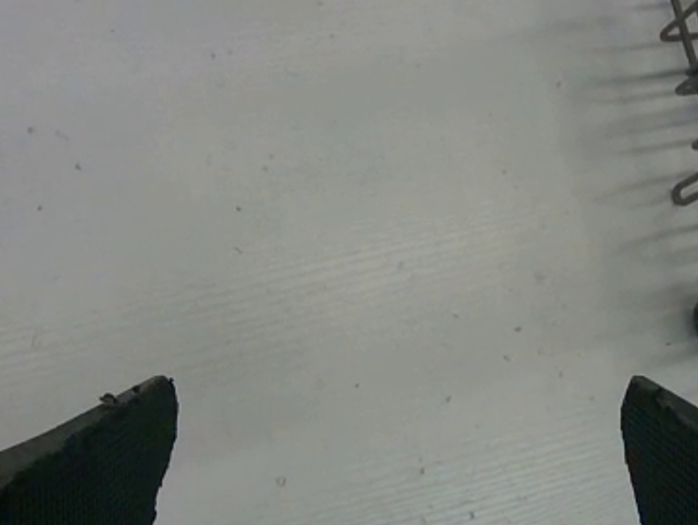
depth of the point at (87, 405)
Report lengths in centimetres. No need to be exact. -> 32 centimetres.
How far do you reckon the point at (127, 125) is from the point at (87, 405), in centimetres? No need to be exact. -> 12 centimetres.
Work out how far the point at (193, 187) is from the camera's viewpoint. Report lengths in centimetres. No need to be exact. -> 35 centimetres.
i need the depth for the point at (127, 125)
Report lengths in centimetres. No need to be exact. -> 35 centimetres.
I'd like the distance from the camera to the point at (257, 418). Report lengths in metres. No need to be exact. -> 0.33 metres.
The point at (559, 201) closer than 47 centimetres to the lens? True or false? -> True.
